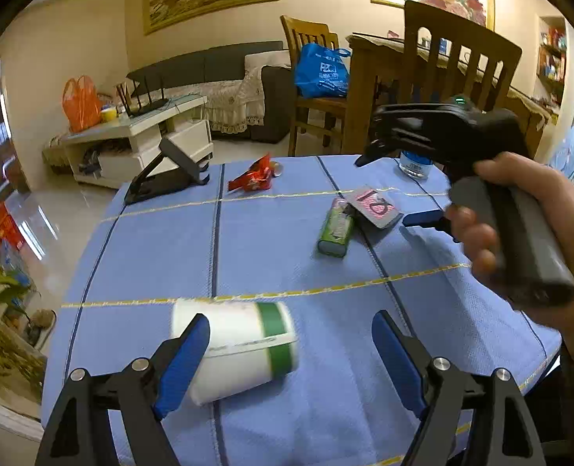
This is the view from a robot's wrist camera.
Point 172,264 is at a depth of 0.232 m.
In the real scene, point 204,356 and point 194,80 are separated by 2.701 m, point to point.
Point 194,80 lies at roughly 2.023 m from the camera.
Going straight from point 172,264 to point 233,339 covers 0.147 m.
